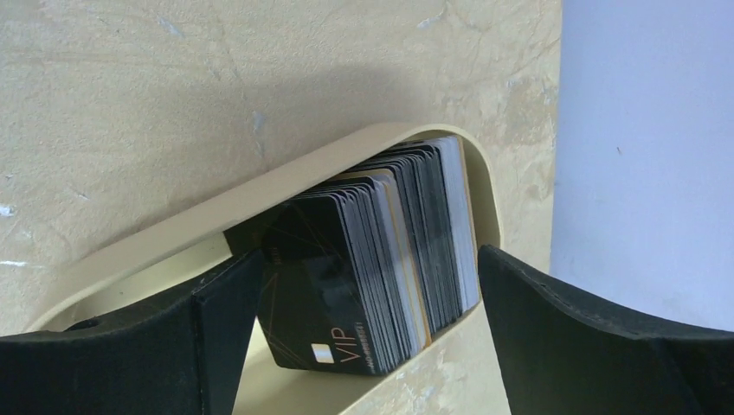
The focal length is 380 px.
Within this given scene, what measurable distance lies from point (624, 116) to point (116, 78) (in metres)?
0.287

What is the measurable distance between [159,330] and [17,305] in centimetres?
9.7

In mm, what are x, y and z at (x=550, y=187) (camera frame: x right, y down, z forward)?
(125, -19, 266)

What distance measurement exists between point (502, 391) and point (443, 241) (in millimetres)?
218

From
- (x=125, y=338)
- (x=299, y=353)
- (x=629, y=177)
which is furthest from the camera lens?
(x=629, y=177)

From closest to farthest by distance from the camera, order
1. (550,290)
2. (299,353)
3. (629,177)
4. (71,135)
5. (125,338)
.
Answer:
1. (125,338)
2. (550,290)
3. (71,135)
4. (299,353)
5. (629,177)

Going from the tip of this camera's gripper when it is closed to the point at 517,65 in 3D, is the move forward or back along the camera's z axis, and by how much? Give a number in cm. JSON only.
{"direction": "forward", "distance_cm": 7.2}

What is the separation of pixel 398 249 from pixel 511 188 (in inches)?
5.59

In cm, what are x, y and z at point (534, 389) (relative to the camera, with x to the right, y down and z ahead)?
(4.2, 4.6, 9.7)

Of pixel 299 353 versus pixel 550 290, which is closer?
pixel 550 290

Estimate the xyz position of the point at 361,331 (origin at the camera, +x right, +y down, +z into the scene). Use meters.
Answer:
(-0.005, 0.043, 0.136)

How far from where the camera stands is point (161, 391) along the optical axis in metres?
0.076

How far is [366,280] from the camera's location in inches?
5.08

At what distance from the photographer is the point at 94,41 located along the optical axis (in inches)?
4.85

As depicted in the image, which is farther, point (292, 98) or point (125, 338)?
point (292, 98)

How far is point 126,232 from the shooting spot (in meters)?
0.141

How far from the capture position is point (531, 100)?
235 millimetres

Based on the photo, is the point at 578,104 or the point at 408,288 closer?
the point at 408,288

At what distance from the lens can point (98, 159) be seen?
0.131 m

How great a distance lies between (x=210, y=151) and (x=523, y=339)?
0.130 m

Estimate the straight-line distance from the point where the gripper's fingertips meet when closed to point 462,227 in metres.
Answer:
0.038

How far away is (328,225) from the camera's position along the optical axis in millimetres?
122

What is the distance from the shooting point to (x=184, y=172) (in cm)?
14.6

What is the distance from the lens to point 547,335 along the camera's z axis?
89 mm

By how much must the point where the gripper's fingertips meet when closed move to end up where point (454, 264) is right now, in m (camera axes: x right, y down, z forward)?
(0.034, 0.005, 0.001)

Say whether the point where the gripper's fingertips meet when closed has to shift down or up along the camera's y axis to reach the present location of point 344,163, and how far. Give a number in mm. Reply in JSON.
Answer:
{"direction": "up", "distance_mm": 32}

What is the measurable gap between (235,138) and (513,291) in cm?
11.9
